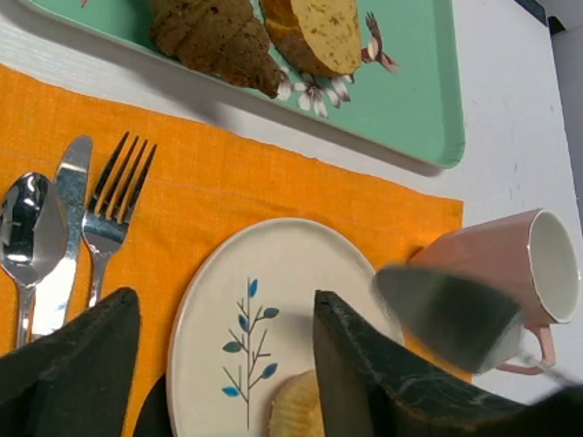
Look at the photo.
1. Looking at the image, how far left or right of the fingertips is the pink mug seen at 521,253? Answer in metres.
right: 0.197
2. From the jaws, how far left or right is the white-and-blue plate seen at 244,325? Answer in metres.
right: 0.005
3. How far is the spoon seen at 29,223 from my fingertips? Answer in metres.
0.146
4. What is the depth value of the white-and-blue plate seen at 244,325? Answer in metres.
0.337
5. Give the along-axis distance from the fingertip plane to the pink mug seen at 521,253. Answer in metres.
0.150
